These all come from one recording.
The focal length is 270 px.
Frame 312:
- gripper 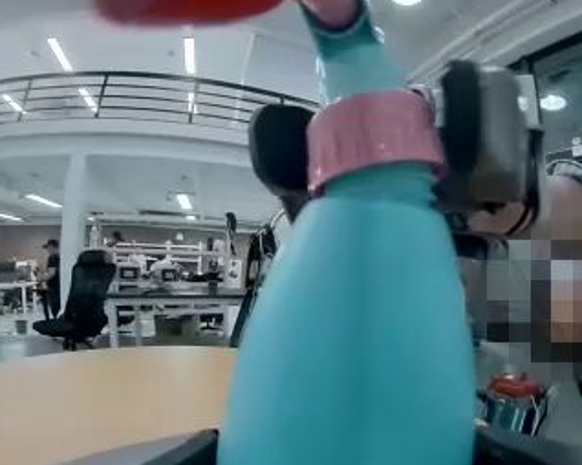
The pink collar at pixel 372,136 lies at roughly 7.2 cm from the camera.
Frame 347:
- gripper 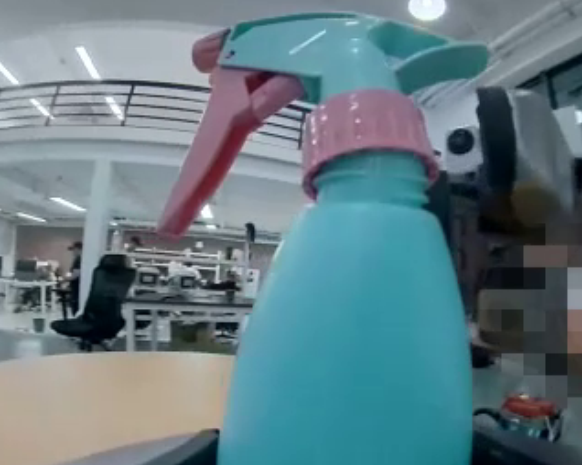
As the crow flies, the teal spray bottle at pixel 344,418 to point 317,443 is 0.8 cm.
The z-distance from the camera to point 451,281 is 6.1 cm.
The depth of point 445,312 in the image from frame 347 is 5.6 cm.
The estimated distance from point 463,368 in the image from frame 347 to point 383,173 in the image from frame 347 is 5.2 cm.
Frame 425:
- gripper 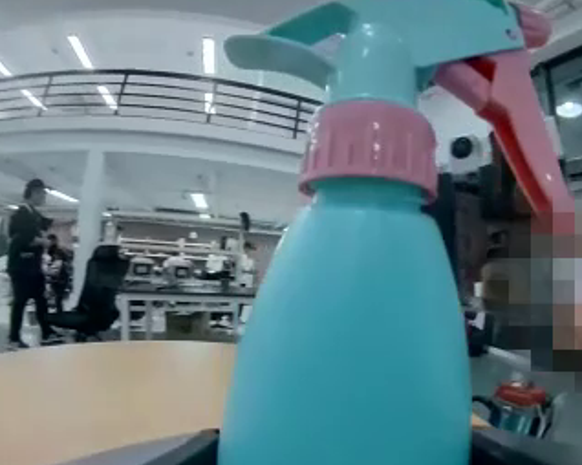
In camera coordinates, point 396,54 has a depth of 7.2 cm.
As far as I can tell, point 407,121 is 6.5 cm from the camera.
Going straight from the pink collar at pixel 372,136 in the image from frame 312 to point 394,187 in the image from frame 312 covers 1.5 cm.
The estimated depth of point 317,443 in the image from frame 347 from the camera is 4.5 cm.
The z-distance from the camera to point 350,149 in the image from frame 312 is 7.4 cm.
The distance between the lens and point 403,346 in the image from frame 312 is 5.3 cm.
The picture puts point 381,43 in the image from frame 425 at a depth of 7.2 cm.
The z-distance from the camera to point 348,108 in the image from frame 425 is 6.7 cm.
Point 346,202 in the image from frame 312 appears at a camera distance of 7.2 cm.
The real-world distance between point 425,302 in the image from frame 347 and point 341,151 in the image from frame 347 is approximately 4.2 cm.
